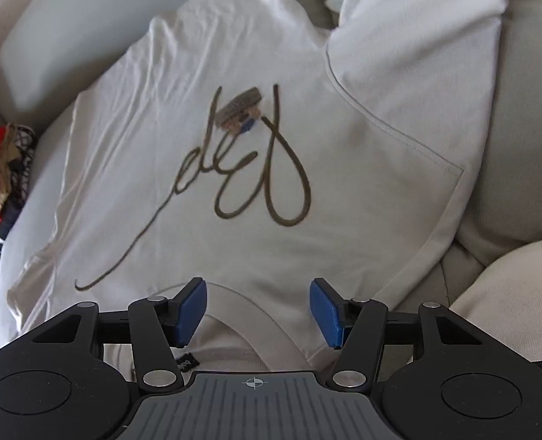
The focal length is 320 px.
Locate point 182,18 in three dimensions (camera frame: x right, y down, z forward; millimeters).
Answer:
(-139, -325, 432)

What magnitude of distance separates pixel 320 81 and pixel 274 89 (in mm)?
43

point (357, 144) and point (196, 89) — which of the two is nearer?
point (357, 144)

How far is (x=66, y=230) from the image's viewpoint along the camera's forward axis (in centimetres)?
36.3

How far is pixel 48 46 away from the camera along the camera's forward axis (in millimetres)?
519

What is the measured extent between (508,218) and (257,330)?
16.0cm

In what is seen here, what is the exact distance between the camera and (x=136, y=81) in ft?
1.386

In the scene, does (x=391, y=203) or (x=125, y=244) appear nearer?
(x=391, y=203)

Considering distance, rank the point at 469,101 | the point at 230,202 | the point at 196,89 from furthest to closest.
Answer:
the point at 196,89 > the point at 230,202 > the point at 469,101

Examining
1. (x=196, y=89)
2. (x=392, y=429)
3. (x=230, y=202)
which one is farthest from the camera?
(x=196, y=89)

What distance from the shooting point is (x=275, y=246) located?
0.636ft

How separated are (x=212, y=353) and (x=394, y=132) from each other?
179mm

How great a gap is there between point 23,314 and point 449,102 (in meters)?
0.502

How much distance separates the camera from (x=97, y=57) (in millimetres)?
549

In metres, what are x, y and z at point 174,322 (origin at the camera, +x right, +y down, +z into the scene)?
(-0.028, 0.030, 0.089)

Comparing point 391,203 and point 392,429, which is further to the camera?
point 391,203

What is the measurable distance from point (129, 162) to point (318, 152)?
0.230 metres

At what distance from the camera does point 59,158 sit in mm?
490

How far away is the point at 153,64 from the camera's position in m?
0.415

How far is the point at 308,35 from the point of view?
0.915 ft

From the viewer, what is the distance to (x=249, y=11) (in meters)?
0.345

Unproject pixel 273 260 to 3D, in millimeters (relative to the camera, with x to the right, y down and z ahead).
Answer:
(1, 24, 189)

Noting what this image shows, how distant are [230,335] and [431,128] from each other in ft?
0.579
